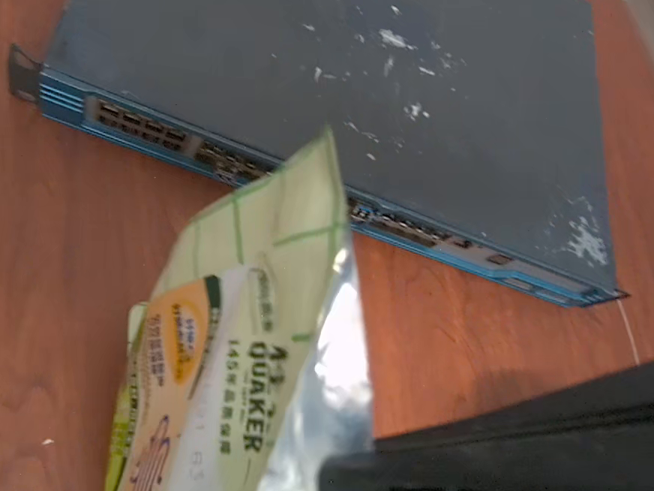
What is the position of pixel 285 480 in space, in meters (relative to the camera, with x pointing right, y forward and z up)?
(-0.010, 0.115, -0.051)

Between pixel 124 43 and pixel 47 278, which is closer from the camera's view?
pixel 47 278

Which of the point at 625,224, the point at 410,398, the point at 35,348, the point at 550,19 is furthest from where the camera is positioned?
the point at 625,224

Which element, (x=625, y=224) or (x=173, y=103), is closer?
(x=173, y=103)

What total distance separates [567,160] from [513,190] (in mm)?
72

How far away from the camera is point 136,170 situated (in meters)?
0.314

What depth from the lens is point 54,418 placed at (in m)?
0.253

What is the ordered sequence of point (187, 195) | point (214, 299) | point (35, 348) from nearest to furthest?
point (214, 299) → point (35, 348) → point (187, 195)

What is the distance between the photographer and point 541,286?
430mm

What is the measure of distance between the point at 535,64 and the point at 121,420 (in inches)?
17.04

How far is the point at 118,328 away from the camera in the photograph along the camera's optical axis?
28.2cm

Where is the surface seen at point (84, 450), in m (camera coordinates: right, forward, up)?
(-0.133, 0.256, -0.105)

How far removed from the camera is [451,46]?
0.429 metres

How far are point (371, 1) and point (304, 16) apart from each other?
2.61 inches

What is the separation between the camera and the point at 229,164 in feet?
1.069

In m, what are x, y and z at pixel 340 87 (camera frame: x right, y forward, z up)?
(0.006, 0.361, 0.103)

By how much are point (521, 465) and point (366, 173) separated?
10.42 inches

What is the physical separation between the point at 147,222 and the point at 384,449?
23.5 centimetres

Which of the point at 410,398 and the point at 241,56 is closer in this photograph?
the point at 241,56

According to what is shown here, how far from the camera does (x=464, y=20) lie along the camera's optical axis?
17.59 inches

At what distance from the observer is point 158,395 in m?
0.172

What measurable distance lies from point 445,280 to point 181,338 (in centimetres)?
27.8

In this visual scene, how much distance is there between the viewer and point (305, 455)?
11.8cm
